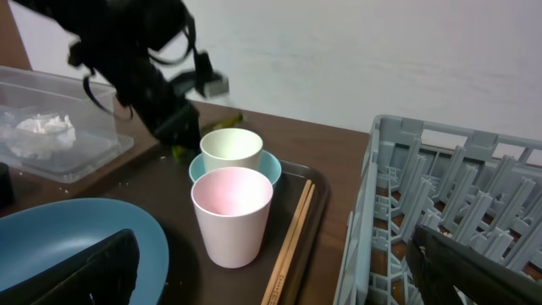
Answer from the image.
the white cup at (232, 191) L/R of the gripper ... left
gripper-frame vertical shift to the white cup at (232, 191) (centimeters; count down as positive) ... 8.9
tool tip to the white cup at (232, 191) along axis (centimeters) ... 17.7
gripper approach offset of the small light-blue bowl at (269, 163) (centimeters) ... 26.7
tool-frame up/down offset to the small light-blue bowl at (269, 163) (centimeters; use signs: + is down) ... 10.2
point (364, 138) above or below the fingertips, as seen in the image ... above
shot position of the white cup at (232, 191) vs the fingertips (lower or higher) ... higher
